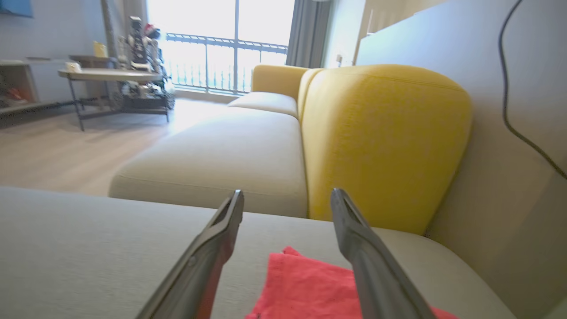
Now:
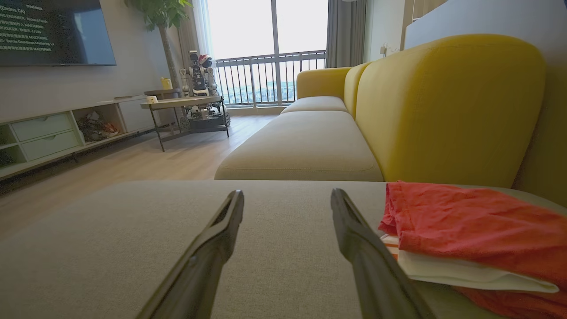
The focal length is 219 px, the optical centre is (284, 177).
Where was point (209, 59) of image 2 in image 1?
[157, 30]
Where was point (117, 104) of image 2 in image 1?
[27, 67]
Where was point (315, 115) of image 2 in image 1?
[259, 116]
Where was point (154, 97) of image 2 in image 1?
[76, 65]
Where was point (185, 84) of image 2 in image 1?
[123, 54]
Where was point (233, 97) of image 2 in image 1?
[183, 77]
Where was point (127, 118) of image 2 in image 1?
[41, 84]
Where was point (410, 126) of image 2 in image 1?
[336, 157]
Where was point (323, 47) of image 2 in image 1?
[285, 41]
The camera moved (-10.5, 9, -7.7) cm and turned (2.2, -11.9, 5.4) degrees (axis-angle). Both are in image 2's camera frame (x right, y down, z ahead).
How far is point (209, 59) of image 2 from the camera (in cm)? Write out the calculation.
In image 1: (157, 30)
Lens distortion: small
With the camera's turn undone = (157, 30) rotated by (-2.2, 11.9, -5.4) degrees = (203, 64)
Disparity in x = 203 - 209 = -6 px, too small to triangulate
Depth by eye ~ 324.9 cm
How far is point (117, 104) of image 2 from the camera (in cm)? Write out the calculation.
In image 1: (27, 67)
Lens distortion: too large to triangulate
Depth by eye ~ 227.1 cm
